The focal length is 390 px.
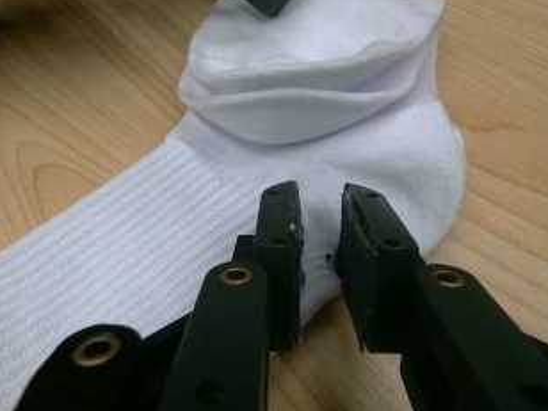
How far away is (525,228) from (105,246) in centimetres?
12.1

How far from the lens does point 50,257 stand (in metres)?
0.104

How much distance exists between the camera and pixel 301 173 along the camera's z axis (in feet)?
0.375

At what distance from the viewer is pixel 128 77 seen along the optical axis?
0.157 metres

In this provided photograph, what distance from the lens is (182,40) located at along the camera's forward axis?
16.8 cm

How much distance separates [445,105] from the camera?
138mm

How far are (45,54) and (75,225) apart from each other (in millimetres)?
100

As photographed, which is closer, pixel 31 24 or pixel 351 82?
pixel 351 82

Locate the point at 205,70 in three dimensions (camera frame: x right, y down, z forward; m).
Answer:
(-0.023, -0.046, 0.132)

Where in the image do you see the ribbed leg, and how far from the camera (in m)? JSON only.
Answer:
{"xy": [89, 276], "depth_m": 0.100}

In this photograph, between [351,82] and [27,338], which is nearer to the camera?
[27,338]

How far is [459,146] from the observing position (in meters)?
0.122

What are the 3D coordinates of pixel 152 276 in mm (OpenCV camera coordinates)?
(-31, 18, 100)

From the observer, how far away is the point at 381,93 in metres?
0.121

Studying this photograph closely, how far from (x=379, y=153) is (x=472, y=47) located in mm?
83

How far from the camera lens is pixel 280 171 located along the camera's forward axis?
11.7cm

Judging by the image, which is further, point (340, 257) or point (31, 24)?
point (31, 24)

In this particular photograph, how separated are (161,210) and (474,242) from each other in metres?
0.091
